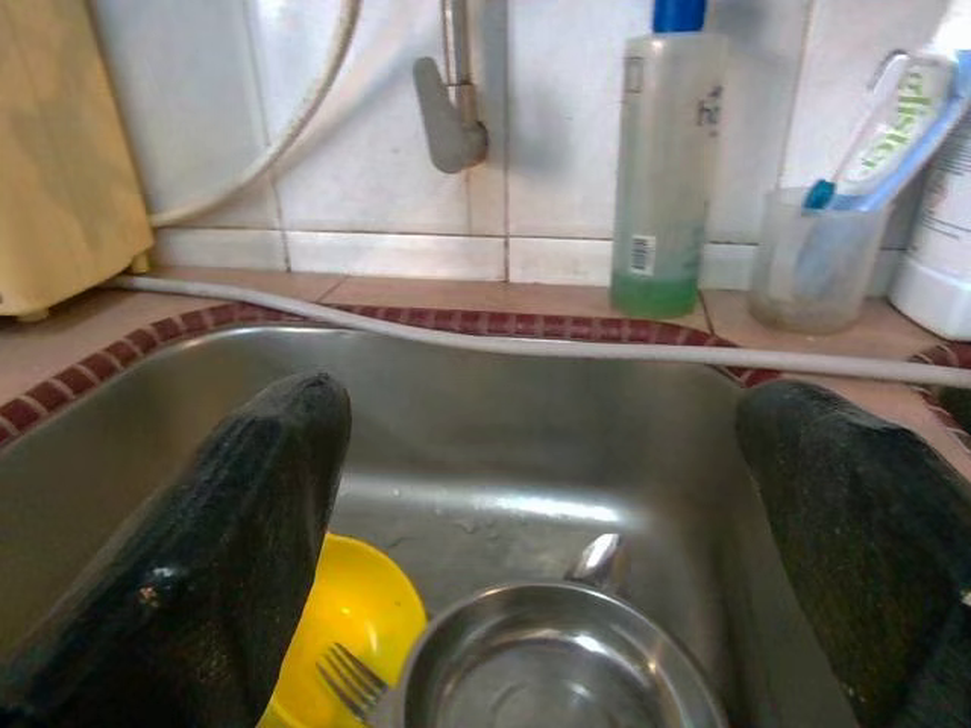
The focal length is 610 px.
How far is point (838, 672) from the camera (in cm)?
7.4
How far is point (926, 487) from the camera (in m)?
0.064
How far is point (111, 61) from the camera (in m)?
0.476
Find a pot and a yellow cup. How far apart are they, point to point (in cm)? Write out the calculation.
Pot: at (563, 668), depth ≈ 35.3 cm
Yellow cup: at (342, 622), depth ≈ 34.9 cm
Gap in the image plane ≈ 13.2 cm
Depth gap = 35.3 - 34.9 = 0.4 cm
Distance = √(gap in the image plane² + depth gap²) = √(13.2² + 0.4²) = 13.2 cm
